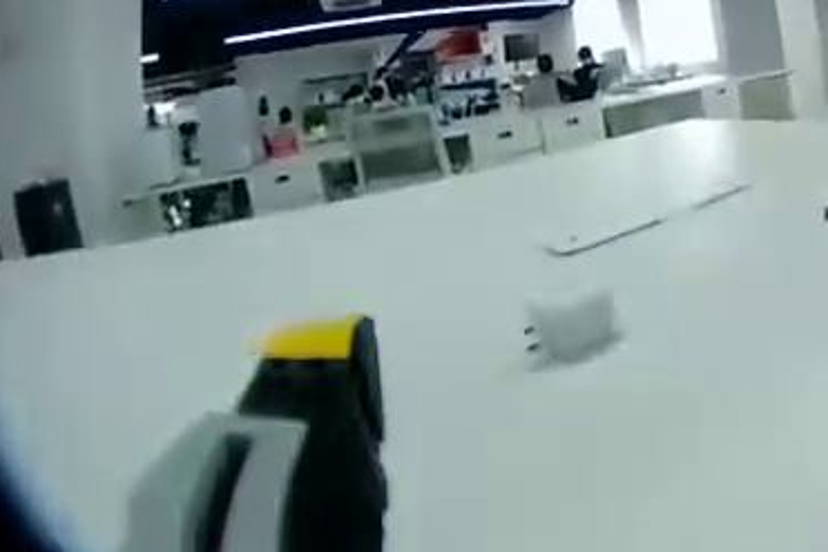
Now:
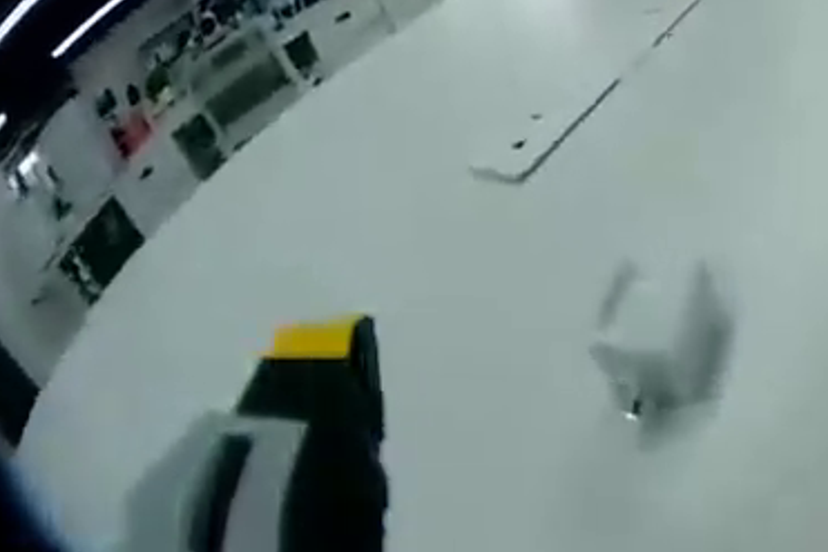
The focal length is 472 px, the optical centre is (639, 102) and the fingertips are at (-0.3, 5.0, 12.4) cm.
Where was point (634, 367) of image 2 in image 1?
[548, 318]
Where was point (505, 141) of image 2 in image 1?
[565, 235]
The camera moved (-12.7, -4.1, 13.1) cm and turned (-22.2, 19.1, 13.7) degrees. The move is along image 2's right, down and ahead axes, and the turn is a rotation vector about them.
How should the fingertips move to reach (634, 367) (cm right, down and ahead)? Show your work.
Match in image 1: (548, 318)
Lens distortion: noticeable, but triangulation still works here
Without the rotation = (548, 318) rotated by (22.2, -19.1, -13.7) degrees = (422, 167)
Disparity in x = 422 - 634 = -212 px
Pixels from centre = 422 - 639 = -217 px
Depth = (focal length * move right - pixels from centre * move ahead) / disparity = (472 * (-12.7) - (-217) * 13.1) / (-212) = (-5994.4 - (-2842.7)) / (-212) = -3151.7 / (-212) = 14.9 cm
Right of the camera ~ -0.2 cm
Down from the camera ~ 9.4 cm
From the fingertips = (right, down, depth) - fingertips = (-0.2, 9.4, 14.9) - (-0.3, 5.0, 12.4) = (0.1, 4.4, 2.5) cm
Between the fingers? no
